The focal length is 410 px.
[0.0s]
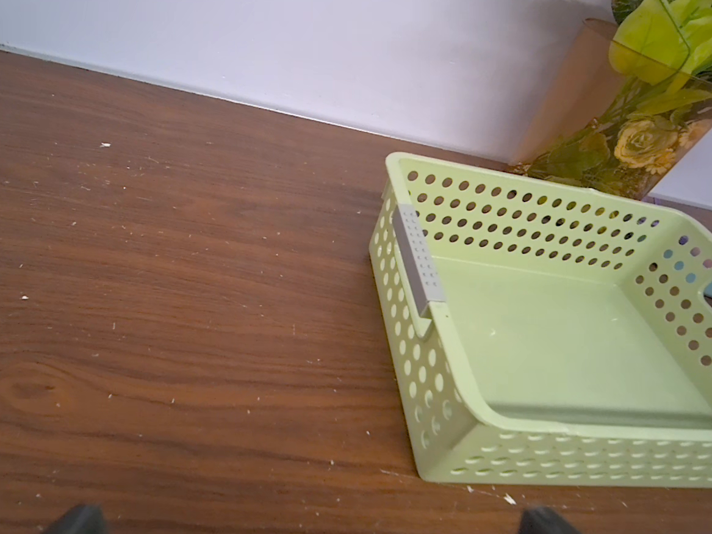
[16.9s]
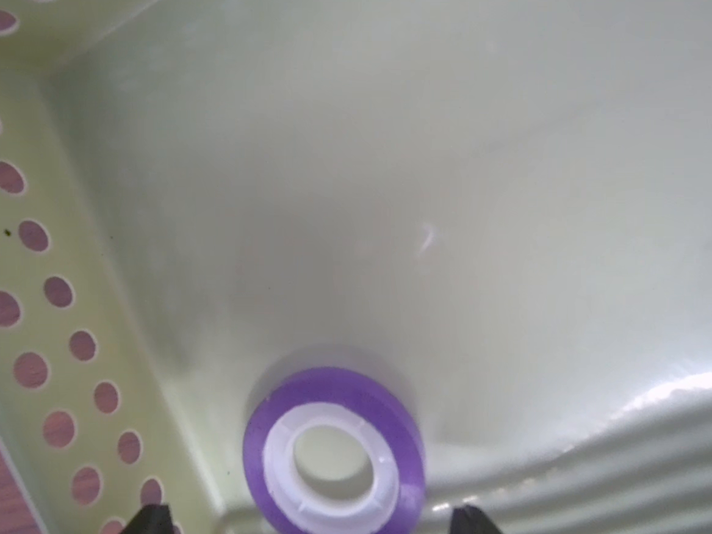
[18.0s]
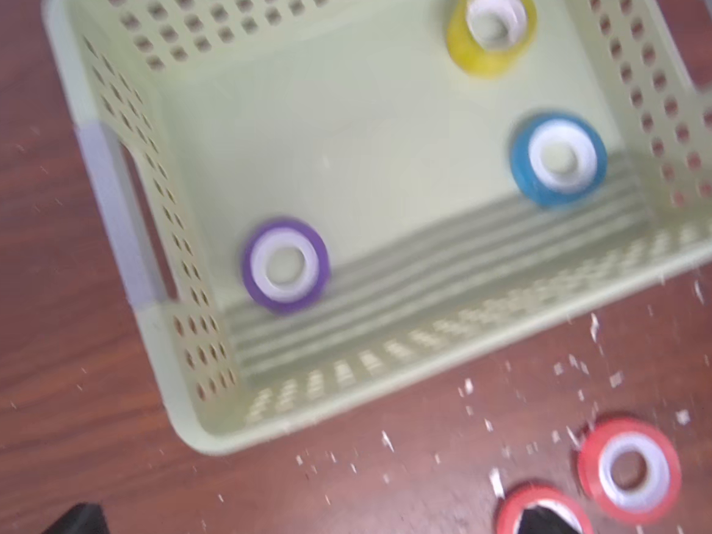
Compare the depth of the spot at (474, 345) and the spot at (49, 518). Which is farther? My answer is the spot at (49, 518).
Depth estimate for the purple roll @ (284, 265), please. I'd say 0.254 m.
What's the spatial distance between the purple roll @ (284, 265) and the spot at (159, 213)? My estimate is 0.080 m.
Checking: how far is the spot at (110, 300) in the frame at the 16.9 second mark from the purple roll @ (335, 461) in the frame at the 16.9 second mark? About 0.079 m, straight-line.
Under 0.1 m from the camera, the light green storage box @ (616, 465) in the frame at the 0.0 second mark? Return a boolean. false
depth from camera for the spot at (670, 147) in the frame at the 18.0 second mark 0.258 m from the camera.
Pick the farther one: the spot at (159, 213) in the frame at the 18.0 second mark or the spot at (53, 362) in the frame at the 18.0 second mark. the spot at (53, 362) in the frame at the 18.0 second mark
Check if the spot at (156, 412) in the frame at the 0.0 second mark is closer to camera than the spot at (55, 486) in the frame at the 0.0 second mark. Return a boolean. false
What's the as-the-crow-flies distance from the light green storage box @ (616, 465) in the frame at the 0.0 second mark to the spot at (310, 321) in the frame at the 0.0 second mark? Straight line: 0.193 m.
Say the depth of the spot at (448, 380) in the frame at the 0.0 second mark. I'd say 0.207 m.
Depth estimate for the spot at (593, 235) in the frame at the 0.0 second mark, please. It's roughly 0.411 m from the lens.
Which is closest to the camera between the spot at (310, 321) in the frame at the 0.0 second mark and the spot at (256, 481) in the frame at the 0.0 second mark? The spot at (256, 481) in the frame at the 0.0 second mark.
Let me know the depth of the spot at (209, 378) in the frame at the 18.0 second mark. 0.193 m.
